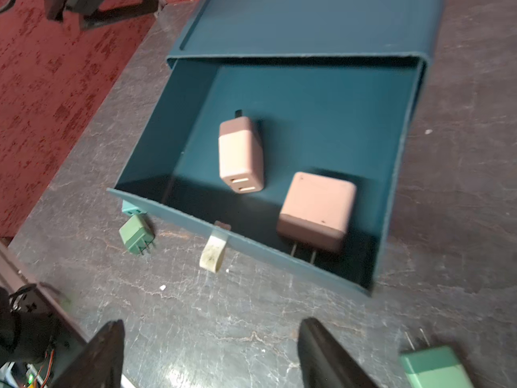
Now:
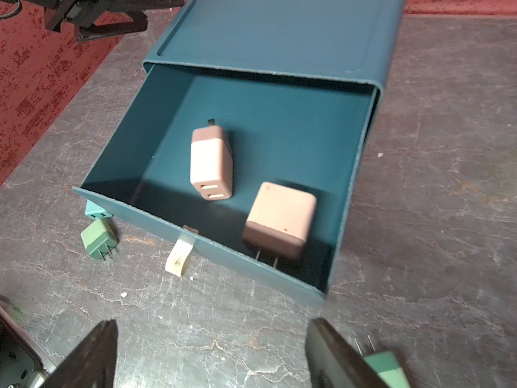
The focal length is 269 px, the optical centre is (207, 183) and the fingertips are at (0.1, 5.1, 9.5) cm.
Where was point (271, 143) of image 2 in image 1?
[304, 130]
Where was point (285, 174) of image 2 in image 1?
[320, 162]
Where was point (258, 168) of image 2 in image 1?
[290, 157]
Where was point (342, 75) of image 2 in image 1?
[381, 50]
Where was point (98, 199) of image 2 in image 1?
[131, 199]
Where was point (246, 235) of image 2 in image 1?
[280, 228]
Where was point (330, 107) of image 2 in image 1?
[368, 86]
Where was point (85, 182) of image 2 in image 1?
[118, 183]
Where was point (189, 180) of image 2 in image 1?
[218, 175]
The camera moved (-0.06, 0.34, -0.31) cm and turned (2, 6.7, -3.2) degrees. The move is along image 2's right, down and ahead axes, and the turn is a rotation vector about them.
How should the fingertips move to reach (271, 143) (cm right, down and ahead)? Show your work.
Match in image 1: (304, 130)
Lens distortion: small
Without the rotation = (304, 130) rotated by (-2, -6.7, 3.2) degrees = (272, 146)
Parallax in y = 146 - 143 = 3 px, too small to triangulate
Depth by eye ≈ 24.3 cm
Right of the camera ≈ 5.8 cm
Down from the camera ≈ -3.4 cm
Offset = (right, down, depth) - fingertips = (5.8, -3.4, 24.3) - (0.1, 5.1, 9.5) = (5.7, -8.5, 14.8) cm
Is that point where the fingertips would close? no
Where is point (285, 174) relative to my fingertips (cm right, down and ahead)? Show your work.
Match in image 1: (320, 162)
Lens distortion: small
Without the rotation = (320, 162) rotated by (-2, -6.7, 3.2) degrees = (285, 177)
Parallax in y = 177 - 174 = 3 px, too small to triangulate
Depth by eye ≈ 22.5 cm
Right of the camera = (x - centre x) · depth / focal length = (285 - 207) · 22.5 / 269 = 6.5 cm
Down from the camera = (y - centre y) · depth / focal length = (174 - 183) · 22.5 / 269 = -0.8 cm
Offset = (right, down, depth) - fingertips = (6.5, -0.8, 22.5) - (0.1, 5.1, 9.5) = (6.4, -5.9, 13.0) cm
Is that point where the fingertips would close? no
